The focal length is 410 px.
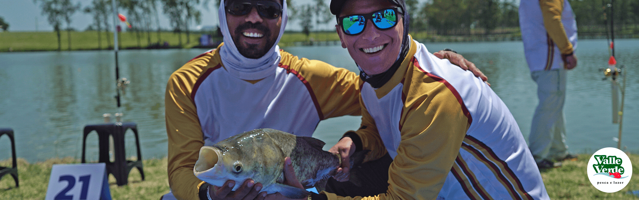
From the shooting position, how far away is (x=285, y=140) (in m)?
2.00

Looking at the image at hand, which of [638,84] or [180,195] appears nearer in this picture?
[180,195]

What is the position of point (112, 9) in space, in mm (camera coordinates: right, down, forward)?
(-2932, -1276, 5836)

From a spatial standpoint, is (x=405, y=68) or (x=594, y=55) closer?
(x=405, y=68)

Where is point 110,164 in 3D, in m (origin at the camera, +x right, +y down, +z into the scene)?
(-2.52, 0.78, 4.96)

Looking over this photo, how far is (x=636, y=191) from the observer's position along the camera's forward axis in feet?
13.5

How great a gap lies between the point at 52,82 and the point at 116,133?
21.2 metres

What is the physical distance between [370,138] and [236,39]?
1.10 meters

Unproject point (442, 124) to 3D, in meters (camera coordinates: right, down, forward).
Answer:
(0.54, 0.11, 1.81)

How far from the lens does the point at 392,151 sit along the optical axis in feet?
8.60

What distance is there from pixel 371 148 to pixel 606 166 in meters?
3.23

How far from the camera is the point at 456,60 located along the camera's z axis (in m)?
2.19

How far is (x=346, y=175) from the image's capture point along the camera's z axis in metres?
2.54

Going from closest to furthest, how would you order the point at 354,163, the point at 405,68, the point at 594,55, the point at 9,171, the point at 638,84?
the point at 405,68 < the point at 354,163 < the point at 9,171 < the point at 638,84 < the point at 594,55

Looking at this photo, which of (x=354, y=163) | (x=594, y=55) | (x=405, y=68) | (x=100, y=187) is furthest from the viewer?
(x=594, y=55)

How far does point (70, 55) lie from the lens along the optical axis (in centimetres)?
6234

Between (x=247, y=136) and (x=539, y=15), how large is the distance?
4604 millimetres

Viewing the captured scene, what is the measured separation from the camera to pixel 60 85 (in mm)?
20438

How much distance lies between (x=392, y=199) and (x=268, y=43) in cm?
139

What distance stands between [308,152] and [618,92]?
4587 millimetres

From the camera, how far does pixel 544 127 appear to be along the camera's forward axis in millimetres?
5027

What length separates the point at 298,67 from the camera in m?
2.95

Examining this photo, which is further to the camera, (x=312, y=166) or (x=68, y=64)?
(x=68, y=64)
